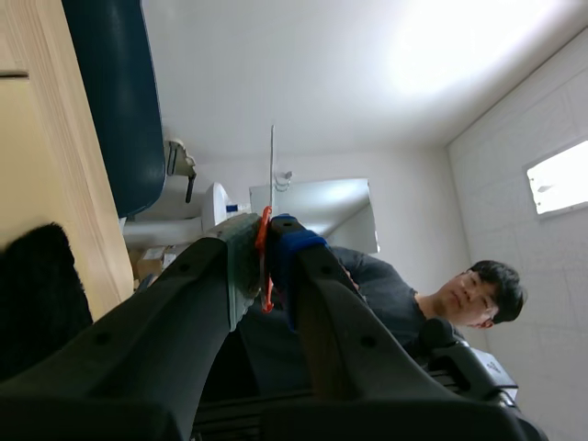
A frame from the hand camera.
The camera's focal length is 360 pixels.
The distance from the camera to the spot at pixel <32, 103> comes out to 21 cm.
Between the spot at pixel <292, 78> and the spot at pixel <439, 165>, the more distant from the lens is the spot at pixel <439, 165>.
The camera is separated from the spot at pixel <401, 183> by 275 cm.
The spot at pixel <572, 288> appears at a camera distance of 178 cm.
The segment joining the spot at pixel <572, 288> and the spot at pixel <439, 165> has a length of 129 cm.
